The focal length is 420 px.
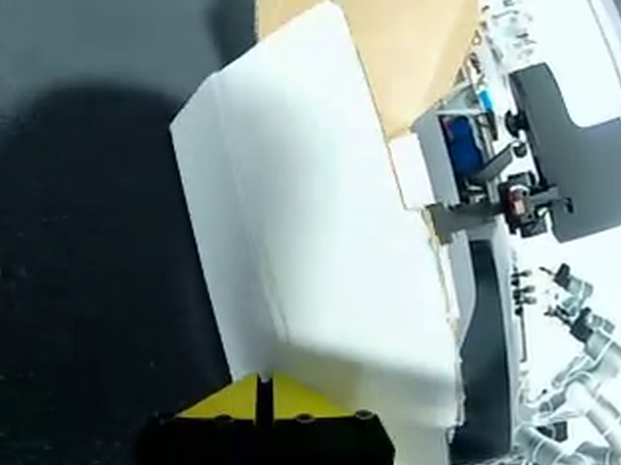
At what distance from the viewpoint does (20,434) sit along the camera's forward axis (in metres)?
0.07

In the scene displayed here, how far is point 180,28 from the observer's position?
14.7 cm

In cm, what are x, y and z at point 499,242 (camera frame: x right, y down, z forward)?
(67.4, 3.7, 138.0)

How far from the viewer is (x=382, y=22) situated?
189 millimetres

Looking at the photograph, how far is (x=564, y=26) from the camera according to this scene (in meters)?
3.90

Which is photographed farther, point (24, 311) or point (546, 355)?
point (546, 355)

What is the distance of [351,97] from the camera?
92 mm

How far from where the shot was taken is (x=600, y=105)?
3.85 meters

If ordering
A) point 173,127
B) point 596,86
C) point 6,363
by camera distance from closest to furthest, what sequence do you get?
1. point 6,363
2. point 173,127
3. point 596,86

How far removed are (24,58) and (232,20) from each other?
11.5cm

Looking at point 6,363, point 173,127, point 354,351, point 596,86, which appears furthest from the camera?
point 596,86

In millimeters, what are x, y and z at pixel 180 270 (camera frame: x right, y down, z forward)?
(-40, 12, 126)

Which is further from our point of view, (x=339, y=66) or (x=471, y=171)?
(x=471, y=171)

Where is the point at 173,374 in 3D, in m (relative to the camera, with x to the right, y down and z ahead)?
(-0.040, 0.043, 0.114)

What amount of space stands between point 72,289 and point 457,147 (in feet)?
14.11

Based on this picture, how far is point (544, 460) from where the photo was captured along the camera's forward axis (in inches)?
54.22

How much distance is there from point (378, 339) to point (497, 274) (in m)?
1.17

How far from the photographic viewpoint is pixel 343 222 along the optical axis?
98 millimetres

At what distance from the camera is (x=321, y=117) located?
9.7 centimetres

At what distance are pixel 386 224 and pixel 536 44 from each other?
5.33m

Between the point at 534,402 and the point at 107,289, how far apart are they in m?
2.19

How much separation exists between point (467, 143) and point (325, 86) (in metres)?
4.27
